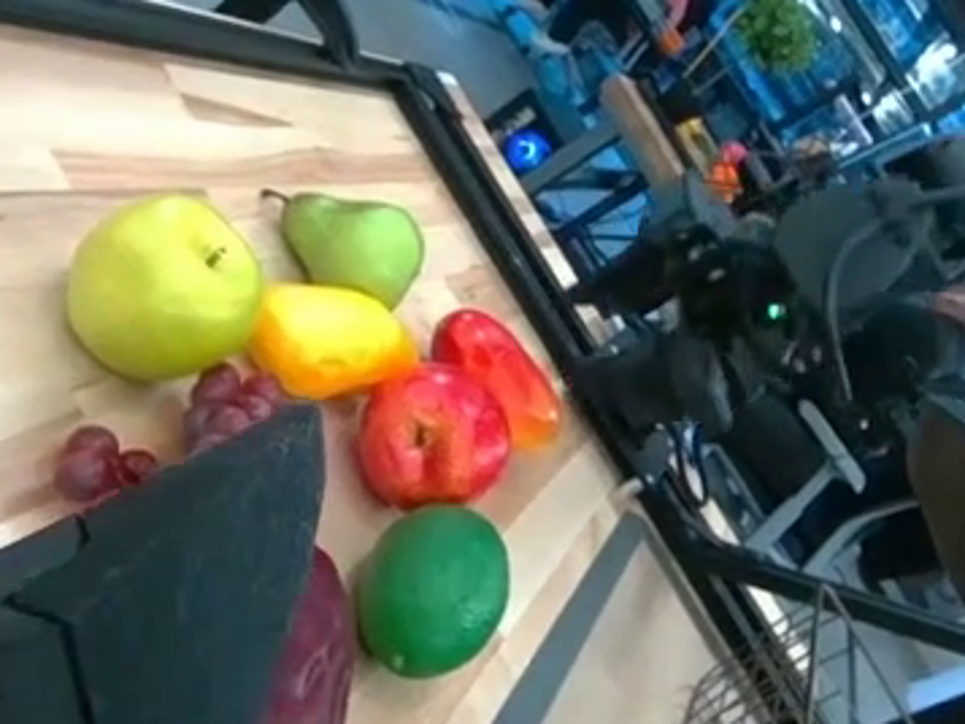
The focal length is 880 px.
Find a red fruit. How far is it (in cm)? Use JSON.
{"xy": [436, 438], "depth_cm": 45.4}
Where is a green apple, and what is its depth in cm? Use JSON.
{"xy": [166, 285], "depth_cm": 35.0}
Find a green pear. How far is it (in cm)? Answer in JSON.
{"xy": [352, 239], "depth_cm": 51.2}
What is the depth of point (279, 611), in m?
0.092
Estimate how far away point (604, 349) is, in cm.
83.7
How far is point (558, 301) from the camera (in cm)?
83.1
